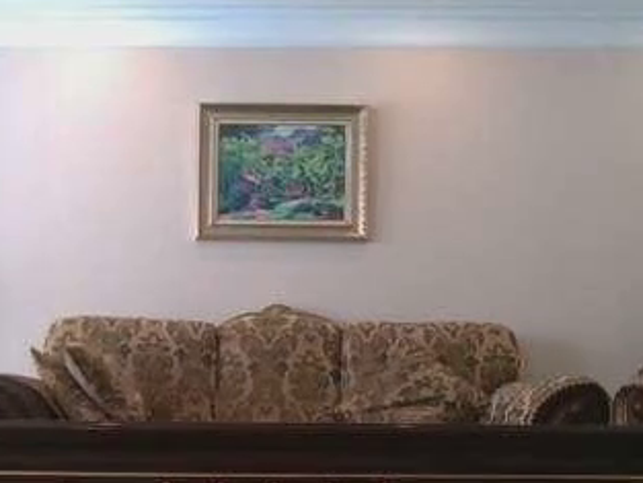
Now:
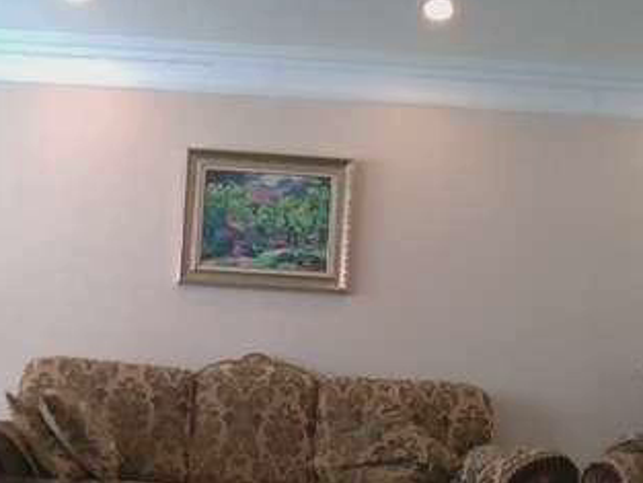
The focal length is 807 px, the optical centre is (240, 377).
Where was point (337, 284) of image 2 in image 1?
[356, 232]
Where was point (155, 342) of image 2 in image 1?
[176, 299]
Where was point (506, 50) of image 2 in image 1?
out of view
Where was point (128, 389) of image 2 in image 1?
[152, 344]
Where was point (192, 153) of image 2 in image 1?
[204, 108]
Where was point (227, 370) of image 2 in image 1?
[249, 322]
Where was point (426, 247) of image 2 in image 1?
[444, 190]
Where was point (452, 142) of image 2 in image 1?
[466, 83]
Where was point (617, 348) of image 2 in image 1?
out of view
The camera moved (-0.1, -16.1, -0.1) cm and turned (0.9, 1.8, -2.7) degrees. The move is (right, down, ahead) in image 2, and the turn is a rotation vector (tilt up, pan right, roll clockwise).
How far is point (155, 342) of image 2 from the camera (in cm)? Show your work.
Match in image 1: (176, 299)
Lens distortion: small
With the camera's turn undone = (176, 299) rotated by (-0.9, -1.8, 2.7) degrees = (154, 308)
Shift in y = 308 - 342 = -34 px
Pixels from centre = 308 - 377 = -69 px
Depth = (focal length * move down - pixels from centre * move ahead) / shift = (807 * (-16.1) - (-69) * (-0.1)) / (-34) = (-12992.7 - 6.9) / (-34) = -12999.6 / (-34) = 382.3 cm
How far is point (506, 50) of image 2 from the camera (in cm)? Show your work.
Match in image 1: out of view, so can't triangulate
Depth ~ 374.2 cm
